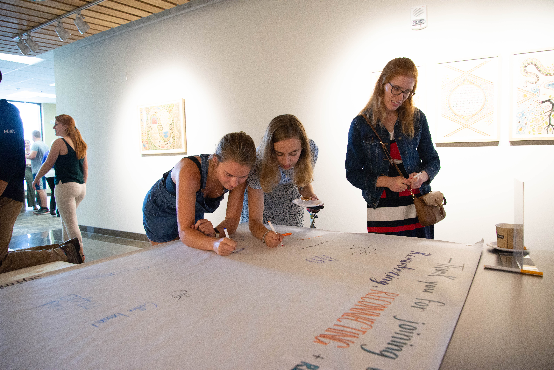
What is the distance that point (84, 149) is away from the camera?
385 centimetres

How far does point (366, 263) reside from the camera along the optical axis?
1.19 meters

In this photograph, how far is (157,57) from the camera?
479 cm

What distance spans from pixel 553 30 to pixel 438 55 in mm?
747

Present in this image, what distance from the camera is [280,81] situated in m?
3.76

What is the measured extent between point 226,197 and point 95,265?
2.95 meters

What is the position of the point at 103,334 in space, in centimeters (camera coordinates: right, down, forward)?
(-37, 32, 73)

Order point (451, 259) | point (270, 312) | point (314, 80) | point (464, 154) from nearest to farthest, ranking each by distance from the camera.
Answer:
1. point (270, 312)
2. point (451, 259)
3. point (464, 154)
4. point (314, 80)

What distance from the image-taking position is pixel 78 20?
4.09 metres

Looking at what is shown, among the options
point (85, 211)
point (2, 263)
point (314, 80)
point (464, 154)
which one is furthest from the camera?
point (85, 211)

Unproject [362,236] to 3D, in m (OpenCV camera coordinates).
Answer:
(0.40, 0.24, 1.60)

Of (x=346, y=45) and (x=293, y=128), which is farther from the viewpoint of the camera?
(x=346, y=45)

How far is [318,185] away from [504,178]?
1.61m

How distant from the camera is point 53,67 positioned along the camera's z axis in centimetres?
748

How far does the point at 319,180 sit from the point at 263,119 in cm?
98

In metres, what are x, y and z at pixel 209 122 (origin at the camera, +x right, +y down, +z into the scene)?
(-0.86, -0.80, 4.38)

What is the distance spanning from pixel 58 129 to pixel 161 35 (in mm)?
1920

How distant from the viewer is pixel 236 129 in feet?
13.7

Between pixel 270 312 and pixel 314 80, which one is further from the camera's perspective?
pixel 314 80

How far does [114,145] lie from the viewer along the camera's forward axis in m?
5.45

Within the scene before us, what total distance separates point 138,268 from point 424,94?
2673mm

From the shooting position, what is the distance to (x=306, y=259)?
1255 millimetres

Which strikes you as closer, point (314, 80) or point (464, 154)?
point (464, 154)
